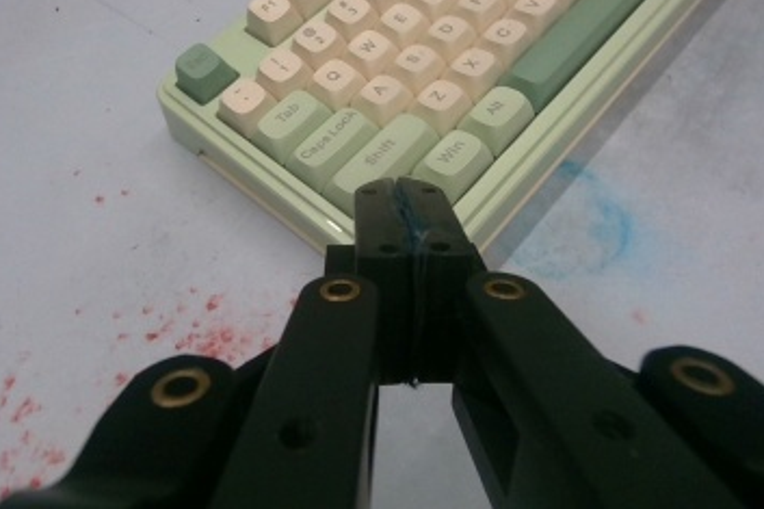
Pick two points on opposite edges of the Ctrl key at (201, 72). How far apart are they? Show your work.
Actual size ≈ 1.8 cm
Opposite edges: (183, 90), (217, 57)
Apparent size = √((217 − 183)² + (90 − 57)²) = 47 px
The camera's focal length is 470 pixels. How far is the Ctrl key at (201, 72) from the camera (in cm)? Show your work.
Distance = focal length × actual size / apparent size = 470 × 1.8 / 47 = 18.0 cm
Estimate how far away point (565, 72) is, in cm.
16.6
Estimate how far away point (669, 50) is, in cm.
19.2
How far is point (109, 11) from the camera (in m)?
0.278
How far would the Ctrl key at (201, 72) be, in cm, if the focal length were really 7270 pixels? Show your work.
Distance = focal length × actual size / apparent size = 7270 × 1.8 / 47 = 278.4 cm
